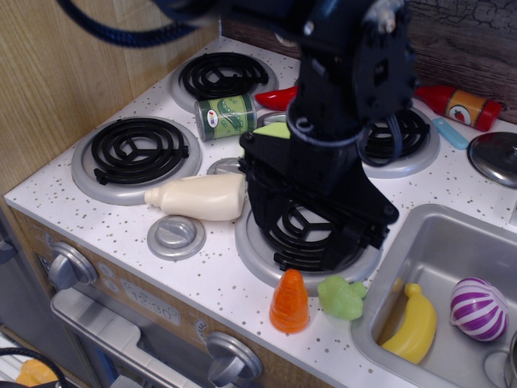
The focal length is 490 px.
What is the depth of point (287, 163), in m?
0.271
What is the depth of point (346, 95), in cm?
21.4
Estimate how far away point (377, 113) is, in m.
0.224
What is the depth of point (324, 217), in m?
0.294
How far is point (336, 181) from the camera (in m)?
0.269
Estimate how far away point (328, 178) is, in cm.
25.7
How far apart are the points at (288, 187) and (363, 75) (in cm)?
11.2
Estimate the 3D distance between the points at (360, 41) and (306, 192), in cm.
10.8
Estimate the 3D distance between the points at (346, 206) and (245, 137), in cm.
7.4
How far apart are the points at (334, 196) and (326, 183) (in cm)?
1.3
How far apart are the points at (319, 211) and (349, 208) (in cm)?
2.9
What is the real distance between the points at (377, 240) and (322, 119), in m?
0.088
